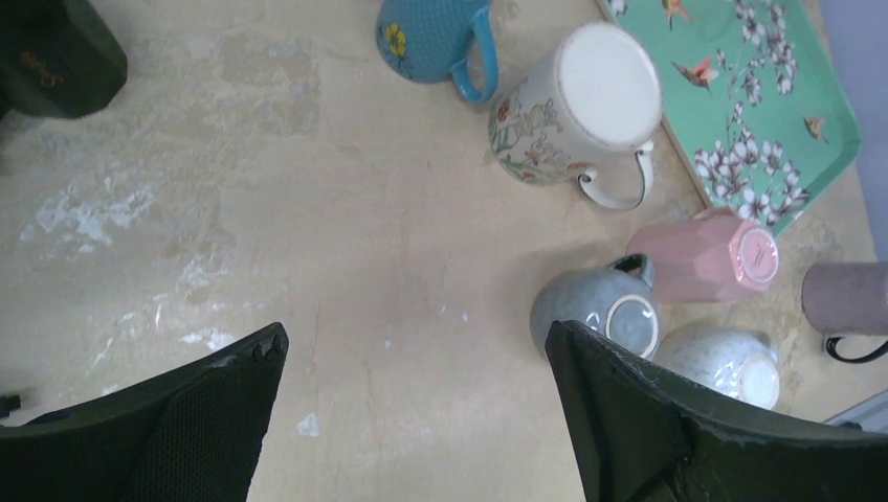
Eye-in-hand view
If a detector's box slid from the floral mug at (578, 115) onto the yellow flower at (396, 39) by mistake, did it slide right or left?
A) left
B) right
A
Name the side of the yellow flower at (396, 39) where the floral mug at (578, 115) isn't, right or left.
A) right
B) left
B
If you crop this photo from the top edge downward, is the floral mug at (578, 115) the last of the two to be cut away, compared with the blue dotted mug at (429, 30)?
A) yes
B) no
A
